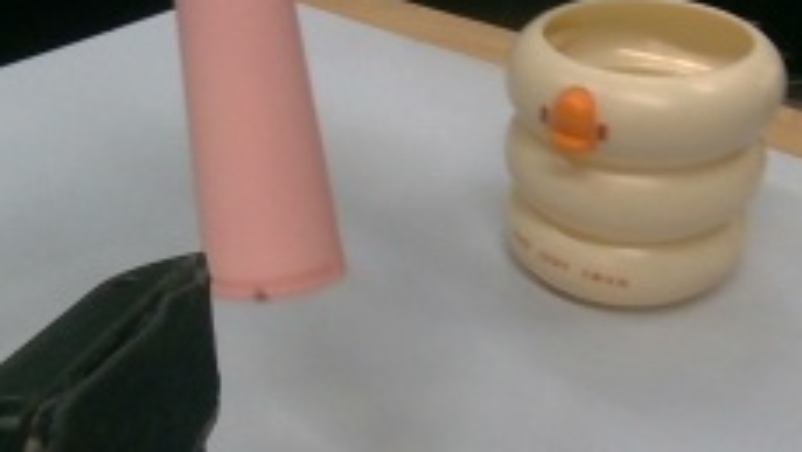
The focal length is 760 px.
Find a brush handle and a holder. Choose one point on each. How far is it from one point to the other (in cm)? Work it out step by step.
Brush handle: pixel (243, 82), depth ~ 14.7 cm
Holder: pixel (639, 152), depth ~ 25.8 cm
Difference across the image ~ 10.3 cm
Depth difference = 25.8 - 14.7 = 11.1 cm
Distance = sqrt(difference across the image**2 + depth difference**2) = sqrt(10.3**2 + 11.1**2) = 15.1 cm
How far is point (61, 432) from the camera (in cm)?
6.3
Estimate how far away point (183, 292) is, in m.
0.084
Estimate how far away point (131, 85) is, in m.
0.491
